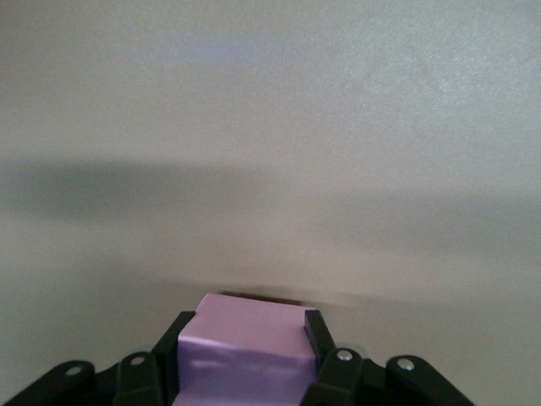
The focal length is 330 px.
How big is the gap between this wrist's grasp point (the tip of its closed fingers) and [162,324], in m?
0.063

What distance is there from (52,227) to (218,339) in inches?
4.87

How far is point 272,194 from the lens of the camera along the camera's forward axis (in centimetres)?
17.3

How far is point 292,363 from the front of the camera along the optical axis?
12.1 centimetres

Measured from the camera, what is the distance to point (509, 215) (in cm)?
17.2

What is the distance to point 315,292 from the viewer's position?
0.184m

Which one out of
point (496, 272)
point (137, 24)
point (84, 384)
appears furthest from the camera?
point (496, 272)

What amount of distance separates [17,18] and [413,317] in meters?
0.260

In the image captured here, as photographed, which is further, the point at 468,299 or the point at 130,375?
the point at 468,299

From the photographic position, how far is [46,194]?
0.587ft

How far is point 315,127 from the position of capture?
165mm

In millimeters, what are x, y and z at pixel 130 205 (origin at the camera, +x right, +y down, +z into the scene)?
(-78, 1, 179)

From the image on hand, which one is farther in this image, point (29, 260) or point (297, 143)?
point (29, 260)

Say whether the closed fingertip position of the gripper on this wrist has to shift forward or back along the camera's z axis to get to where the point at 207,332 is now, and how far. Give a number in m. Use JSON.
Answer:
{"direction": "back", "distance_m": 0.033}

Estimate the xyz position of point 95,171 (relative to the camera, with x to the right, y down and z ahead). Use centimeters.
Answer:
(-9.5, -1.8, 17.5)

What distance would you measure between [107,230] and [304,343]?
0.124 m

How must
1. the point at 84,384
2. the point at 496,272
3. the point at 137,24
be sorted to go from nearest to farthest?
1. the point at 84,384
2. the point at 137,24
3. the point at 496,272

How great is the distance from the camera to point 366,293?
0.604 feet

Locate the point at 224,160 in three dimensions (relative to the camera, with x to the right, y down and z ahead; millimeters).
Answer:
(-25, -23, 171)

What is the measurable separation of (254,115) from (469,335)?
174 mm

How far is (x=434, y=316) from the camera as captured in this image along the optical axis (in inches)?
7.32

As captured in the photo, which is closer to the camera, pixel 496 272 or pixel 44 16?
pixel 44 16

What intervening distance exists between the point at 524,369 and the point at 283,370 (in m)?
0.163

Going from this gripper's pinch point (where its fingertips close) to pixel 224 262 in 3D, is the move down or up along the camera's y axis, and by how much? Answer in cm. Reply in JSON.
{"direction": "up", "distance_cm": 2.7}

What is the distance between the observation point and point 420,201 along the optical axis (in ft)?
0.564

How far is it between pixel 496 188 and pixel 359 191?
71 mm

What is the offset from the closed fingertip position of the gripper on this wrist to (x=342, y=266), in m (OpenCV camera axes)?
(0.050, -0.025, 0.017)
